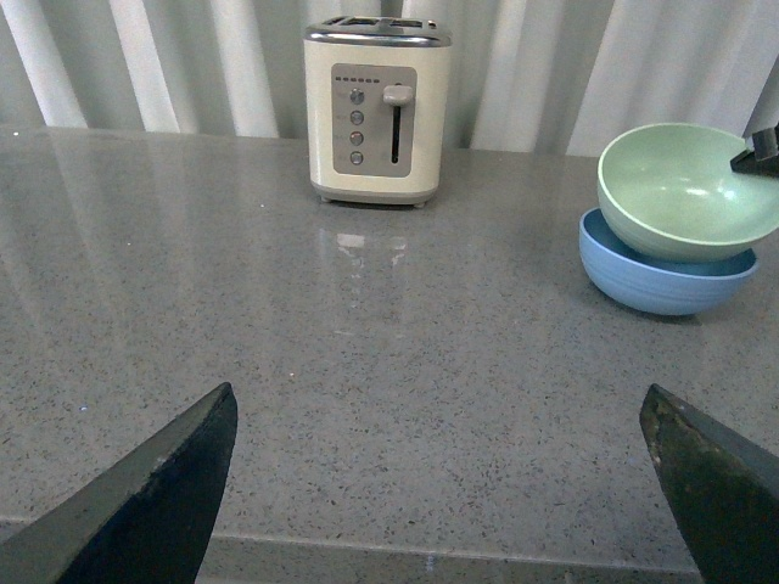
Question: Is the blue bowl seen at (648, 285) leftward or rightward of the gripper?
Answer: It's right for the blue bowl seen at (648, 285).

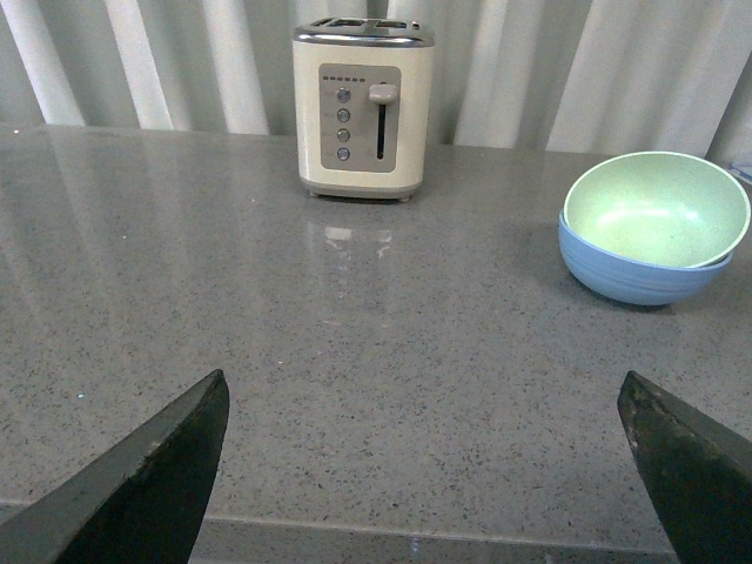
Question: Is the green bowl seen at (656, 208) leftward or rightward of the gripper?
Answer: It's right for the green bowl seen at (656, 208).

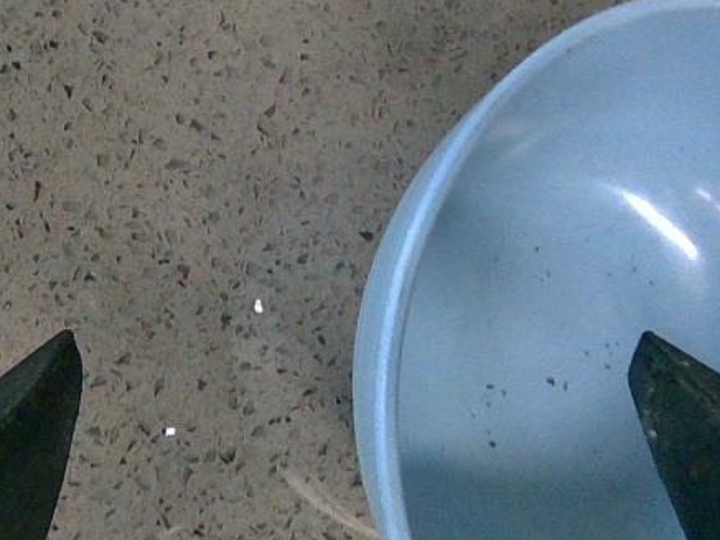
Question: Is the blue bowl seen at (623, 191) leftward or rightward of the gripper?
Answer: It's right for the blue bowl seen at (623, 191).

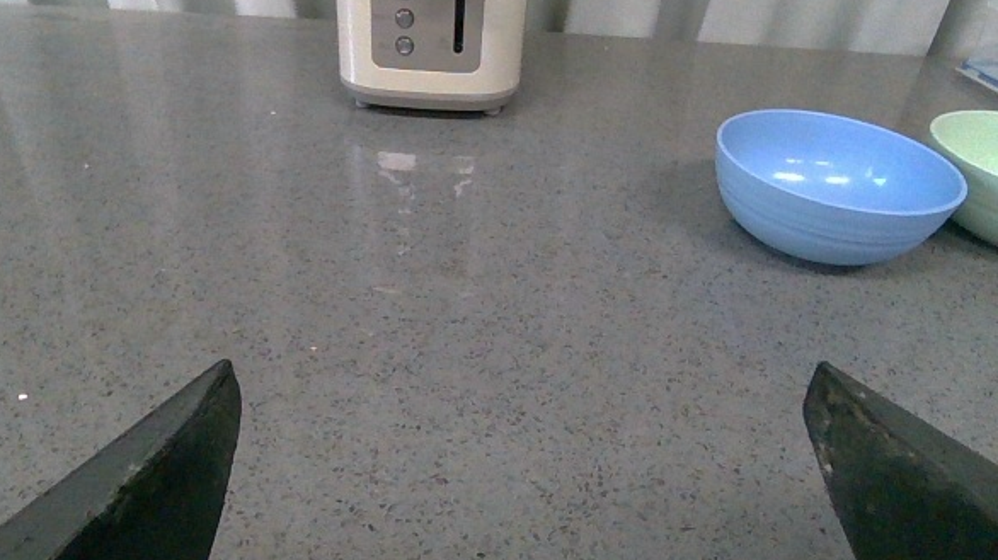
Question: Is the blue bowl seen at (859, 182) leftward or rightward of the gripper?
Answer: It's right for the blue bowl seen at (859, 182).

